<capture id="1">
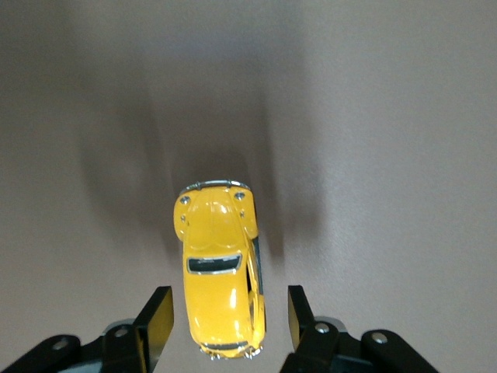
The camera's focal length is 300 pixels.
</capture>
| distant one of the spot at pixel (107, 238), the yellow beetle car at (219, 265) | The spot at pixel (107, 238) |
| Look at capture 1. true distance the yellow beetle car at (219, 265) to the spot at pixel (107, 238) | 8.4 cm |
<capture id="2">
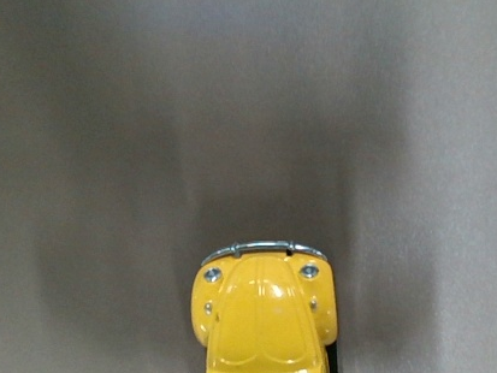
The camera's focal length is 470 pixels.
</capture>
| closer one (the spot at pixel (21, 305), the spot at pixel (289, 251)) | The spot at pixel (289, 251) |
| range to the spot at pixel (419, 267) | 15.3 cm |
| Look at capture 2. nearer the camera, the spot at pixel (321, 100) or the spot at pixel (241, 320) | The spot at pixel (241, 320) |
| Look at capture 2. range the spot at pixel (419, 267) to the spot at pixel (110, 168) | 11.2 cm |
